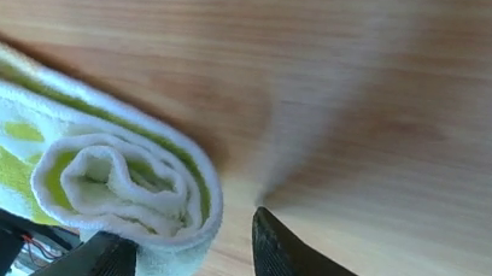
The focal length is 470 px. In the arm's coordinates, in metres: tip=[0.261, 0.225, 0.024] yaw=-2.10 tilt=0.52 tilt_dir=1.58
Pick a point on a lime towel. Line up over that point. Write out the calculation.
Lime towel: pixel (5, 128)
Spot straight below the gripper: (196, 214)
Offset right in the image ≈ -0.060 m
Offset up in the image ≈ 0.021 m
Image right, in the arm's axes = (cos(yaw), sin(yaw)) = (cos(-2.10), sin(-2.10)) = (-0.505, -0.863)
Image up, in the arm's axes = (-sin(yaw), cos(yaw)) = (0.863, -0.505)
Move = offset right · image right + offset up · image up = -0.060 · (-0.505, -0.863) + 0.021 · (0.863, -0.505) = (0.048, 0.041) m
Goal = tip + move = (0.261, 0.225) + (0.048, 0.041) = (0.309, 0.266) m
Length of the move = √(0.048² + 0.041²) = 0.063 m
Lined up before moving (within 0.02 m)? 0.063 ≥ 0.02, so no
